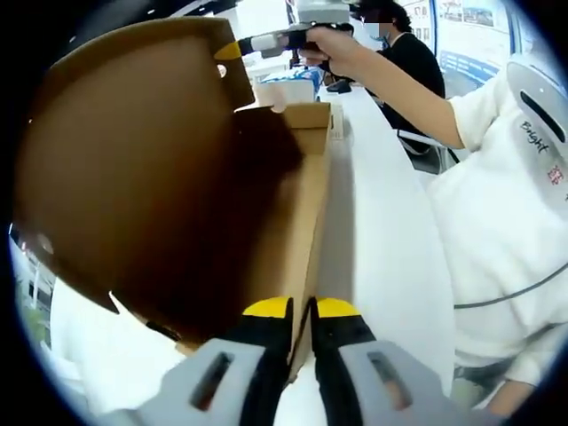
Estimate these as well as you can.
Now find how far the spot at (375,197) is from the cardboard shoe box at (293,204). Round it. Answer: Approx. 4 inches
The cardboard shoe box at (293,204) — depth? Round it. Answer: Approx. 9 inches
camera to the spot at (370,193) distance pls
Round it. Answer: Approx. 9 inches
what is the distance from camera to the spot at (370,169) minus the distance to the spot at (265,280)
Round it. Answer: Approx. 4 inches
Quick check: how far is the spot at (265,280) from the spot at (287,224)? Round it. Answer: Approx. 3 inches
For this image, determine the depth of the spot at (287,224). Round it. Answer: Approx. 8 inches
